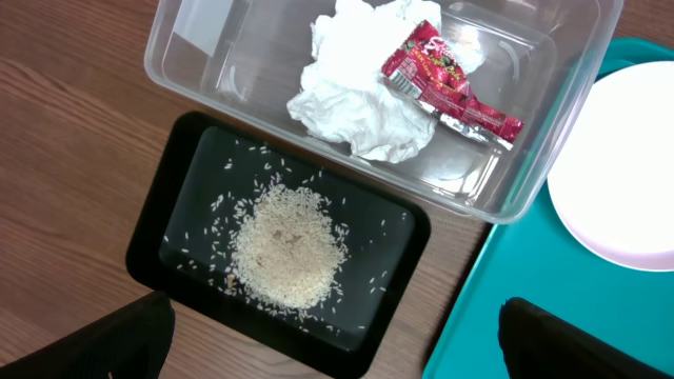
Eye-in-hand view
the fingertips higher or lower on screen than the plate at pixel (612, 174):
Lower.
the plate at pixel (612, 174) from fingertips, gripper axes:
Right by 26.2 cm, down by 5.6 cm, forward by 22.8 cm.
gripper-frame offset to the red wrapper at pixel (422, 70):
Right by 7.7 cm, up by 3.4 cm, forward by 26.0 cm.
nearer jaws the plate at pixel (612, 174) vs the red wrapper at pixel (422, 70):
The red wrapper.
